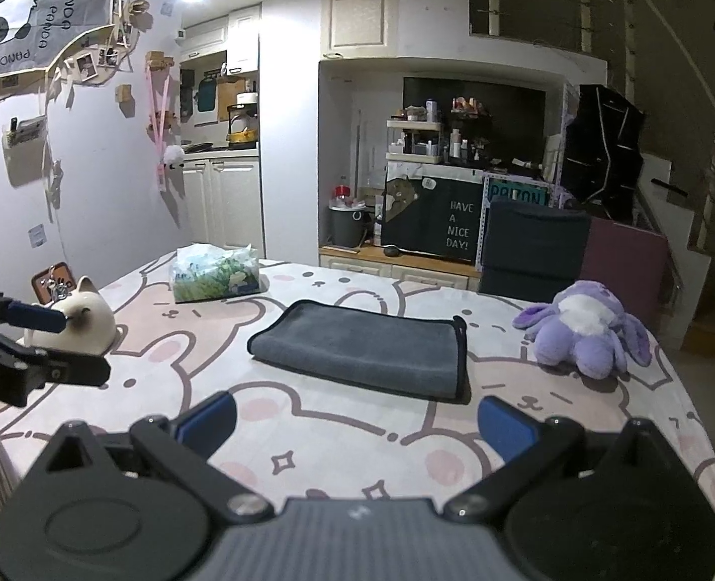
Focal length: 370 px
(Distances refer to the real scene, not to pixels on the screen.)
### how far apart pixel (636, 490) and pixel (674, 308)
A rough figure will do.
Looks like 264 centimetres.

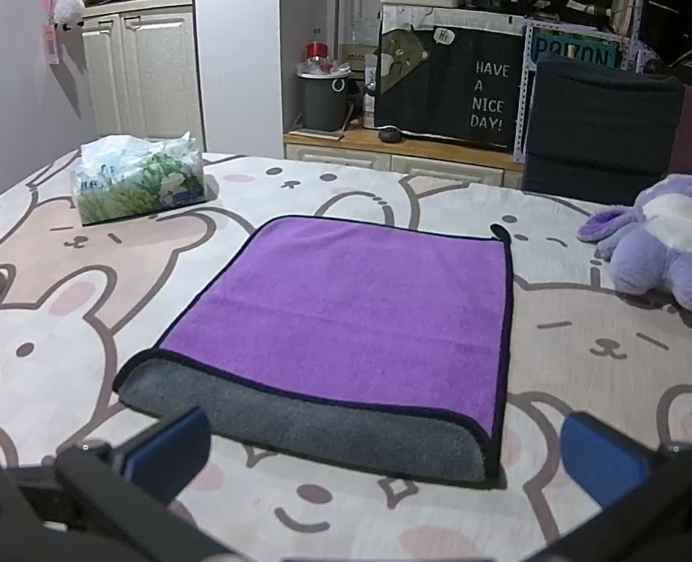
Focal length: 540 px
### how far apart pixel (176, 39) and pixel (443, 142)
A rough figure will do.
Looks like 136 centimetres.

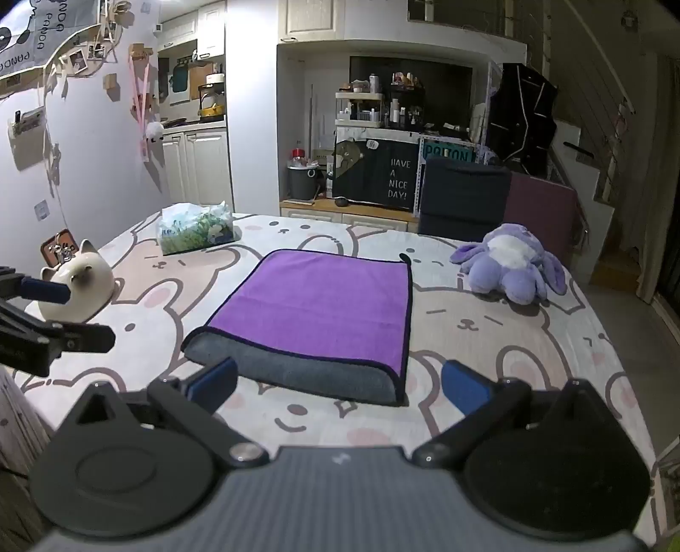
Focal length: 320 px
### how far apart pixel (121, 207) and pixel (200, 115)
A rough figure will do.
Looks like 166 centimetres.

